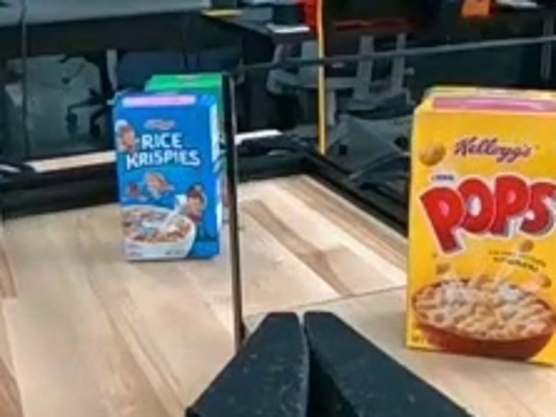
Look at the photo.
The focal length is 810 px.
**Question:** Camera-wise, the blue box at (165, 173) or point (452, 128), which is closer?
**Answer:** point (452, 128)

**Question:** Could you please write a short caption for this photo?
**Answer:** Cereal boxes on a wooden tabletop

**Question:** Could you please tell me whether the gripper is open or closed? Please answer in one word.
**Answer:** Closed

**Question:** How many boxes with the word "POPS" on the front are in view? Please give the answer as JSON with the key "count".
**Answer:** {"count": 1}

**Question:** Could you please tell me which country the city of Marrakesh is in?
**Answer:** Marrakesh is in Morocco.

